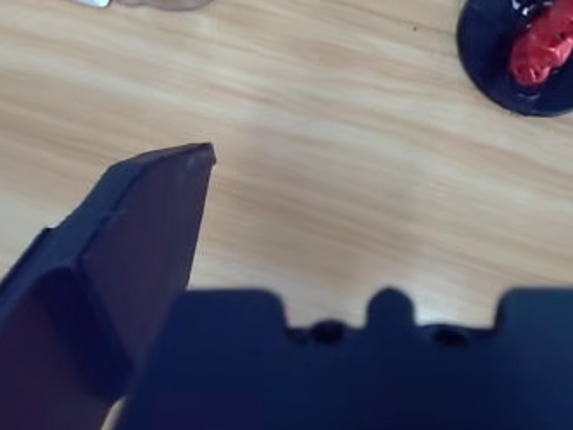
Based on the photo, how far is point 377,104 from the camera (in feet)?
1.08

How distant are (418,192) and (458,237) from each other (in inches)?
1.50

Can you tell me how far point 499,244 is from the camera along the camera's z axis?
30.9 cm

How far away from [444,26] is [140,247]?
0.30 meters

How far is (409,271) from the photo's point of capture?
0.32 meters

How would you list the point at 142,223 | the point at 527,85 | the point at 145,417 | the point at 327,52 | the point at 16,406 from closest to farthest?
the point at 145,417 → the point at 16,406 → the point at 142,223 → the point at 527,85 → the point at 327,52

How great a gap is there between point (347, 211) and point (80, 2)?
0.23 meters

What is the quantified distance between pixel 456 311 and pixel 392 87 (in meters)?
0.15

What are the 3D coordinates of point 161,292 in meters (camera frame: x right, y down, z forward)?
(-0.024, 0.015, 0.110)

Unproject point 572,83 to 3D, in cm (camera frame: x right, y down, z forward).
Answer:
(18.7, -8.6, 30.5)

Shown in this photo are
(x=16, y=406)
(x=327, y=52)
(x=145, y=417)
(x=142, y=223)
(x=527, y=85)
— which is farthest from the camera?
(x=327, y=52)

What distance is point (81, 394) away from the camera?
94 mm

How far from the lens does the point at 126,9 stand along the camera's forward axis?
359 millimetres

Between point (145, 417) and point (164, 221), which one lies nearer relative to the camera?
point (145, 417)

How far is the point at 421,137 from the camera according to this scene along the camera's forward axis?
0.32 meters

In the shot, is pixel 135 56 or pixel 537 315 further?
pixel 135 56

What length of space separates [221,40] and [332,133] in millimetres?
98

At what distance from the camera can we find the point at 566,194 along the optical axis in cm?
30.7

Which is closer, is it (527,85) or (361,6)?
(527,85)

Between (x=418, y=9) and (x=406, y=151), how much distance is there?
10.2cm

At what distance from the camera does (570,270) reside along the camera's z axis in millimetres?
302

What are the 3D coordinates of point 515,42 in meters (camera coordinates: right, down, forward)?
(0.137, -0.105, 0.286)

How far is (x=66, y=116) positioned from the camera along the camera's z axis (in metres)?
0.35
